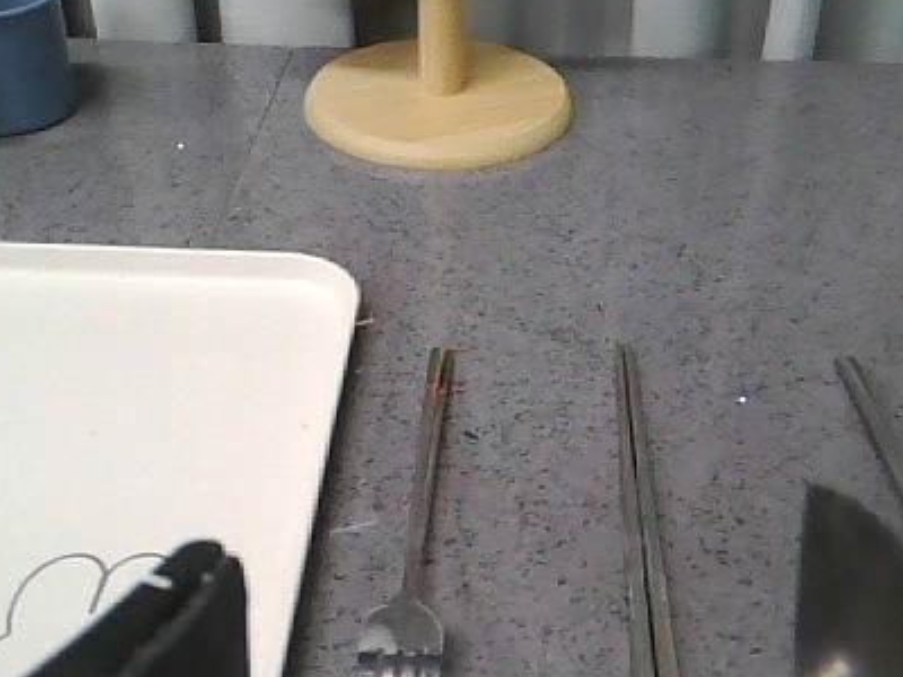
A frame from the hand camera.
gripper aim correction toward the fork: 3 cm to the left, then 13 cm down
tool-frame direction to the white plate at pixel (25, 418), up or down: down
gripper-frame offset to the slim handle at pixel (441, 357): 3 cm to the left, then 10 cm down, then 30 cm forward
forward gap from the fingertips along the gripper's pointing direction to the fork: 16 cm
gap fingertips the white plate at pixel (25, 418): 33 cm
